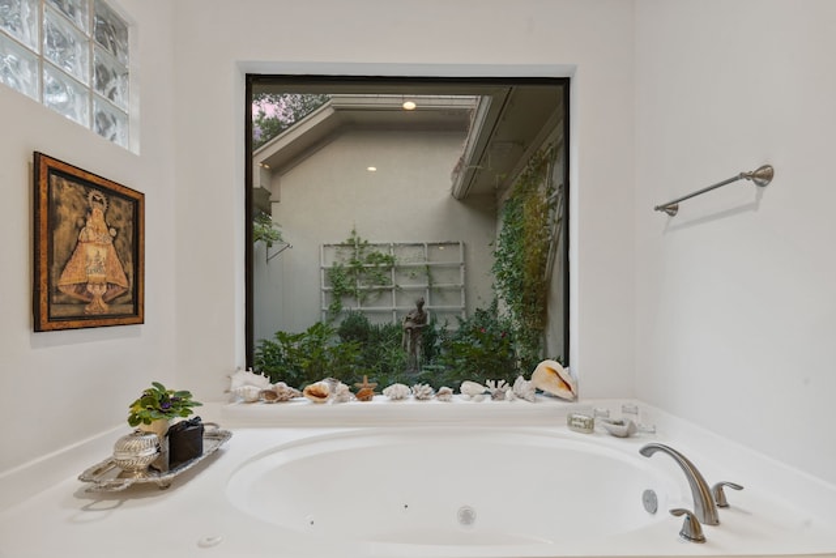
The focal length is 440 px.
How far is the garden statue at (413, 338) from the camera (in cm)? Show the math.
Edge pixels: (419, 298), (412, 370)
Real size ≈ 36.1 cm
Size in pixels = √((419 - 412)² + (370 - 298)²) = 72 px
Distance = focal length × real size / size in pixels = 440 × 36.1 / 72 = 220.6 cm
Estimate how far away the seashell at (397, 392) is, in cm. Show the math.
Edge pixels: (382, 392), (411, 392)
Real size ≈ 13.2 cm
Size in pixels = 411 - 382 = 29 px
Distance = focal length × real size / size in pixels = 440 × 13.2 / 29 = 200.3 cm
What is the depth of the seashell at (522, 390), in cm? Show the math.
Edge pixels: (523, 377), (523, 400)
Real size ≈ 10.5 cm
Size in pixels = 400 - 377 = 23 px
Distance = focal length × real size / size in pixels = 440 × 10.5 / 23 = 200.9 cm
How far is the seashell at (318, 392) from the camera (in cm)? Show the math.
Edge pixels: (302, 392), (331, 392)
Real size ≈ 12.8 cm
Size in pixels = 331 - 302 = 29 px
Distance = focal length × real size / size in pixels = 440 × 12.8 / 29 = 194.2 cm
